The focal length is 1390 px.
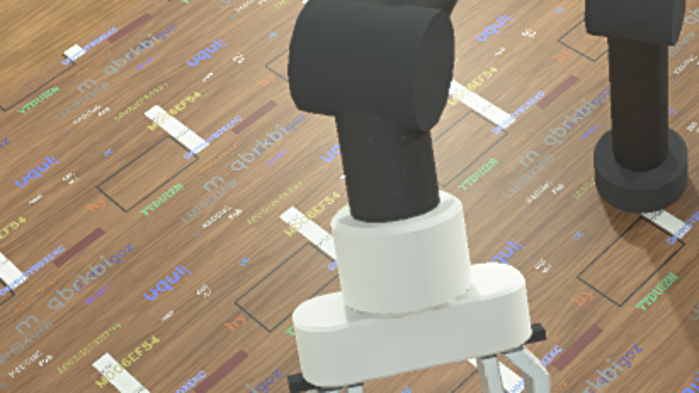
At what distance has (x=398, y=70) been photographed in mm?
602

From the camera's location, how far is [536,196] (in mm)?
1086

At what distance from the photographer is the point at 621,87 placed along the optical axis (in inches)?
38.55

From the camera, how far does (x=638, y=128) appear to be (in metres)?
1.003

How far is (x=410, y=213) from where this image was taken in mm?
634

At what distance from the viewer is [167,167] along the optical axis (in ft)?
3.855

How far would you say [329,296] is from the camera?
680 millimetres

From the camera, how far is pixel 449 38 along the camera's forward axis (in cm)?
63.6

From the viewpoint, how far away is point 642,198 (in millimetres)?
1038
